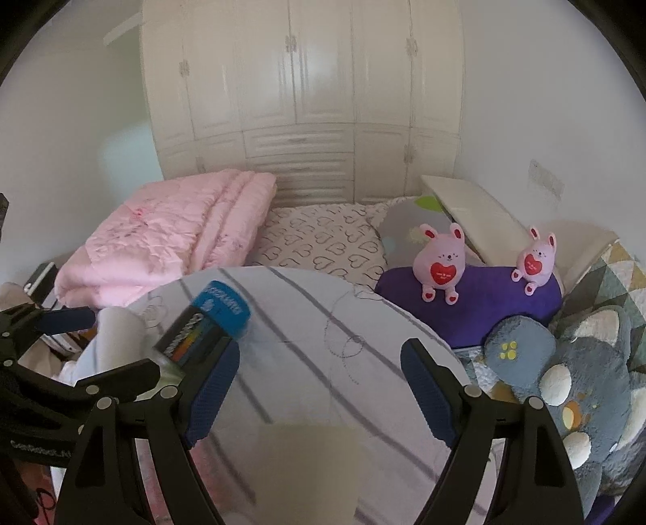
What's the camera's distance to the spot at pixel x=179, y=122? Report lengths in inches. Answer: 55.4
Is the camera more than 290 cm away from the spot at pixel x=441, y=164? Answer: No.
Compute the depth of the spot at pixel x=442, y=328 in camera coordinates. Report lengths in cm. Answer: 52.2
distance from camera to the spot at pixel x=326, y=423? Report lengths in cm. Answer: 20.2
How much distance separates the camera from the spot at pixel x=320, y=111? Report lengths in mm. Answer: 1402
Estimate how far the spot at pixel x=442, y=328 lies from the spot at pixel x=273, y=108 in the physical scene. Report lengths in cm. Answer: 164.1
